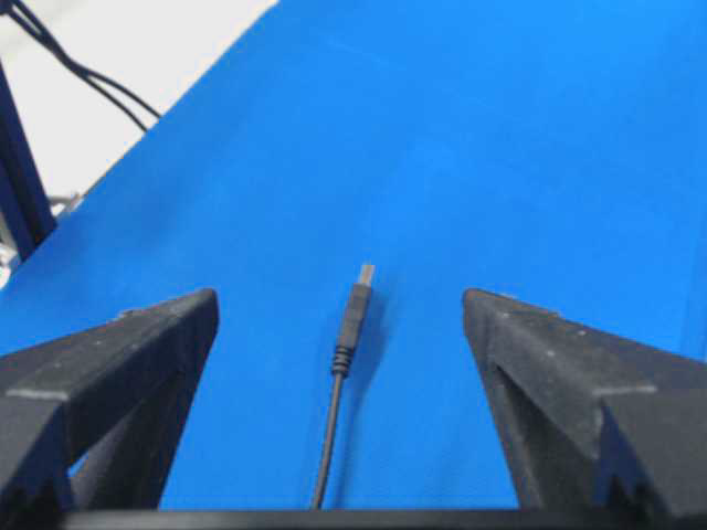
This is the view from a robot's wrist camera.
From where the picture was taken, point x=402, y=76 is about 35.5 cm away.
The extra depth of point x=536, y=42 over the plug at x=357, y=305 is 11.6 cm.
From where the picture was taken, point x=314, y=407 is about 25.1 cm away.
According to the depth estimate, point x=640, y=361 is 9.7 cm from the camera.
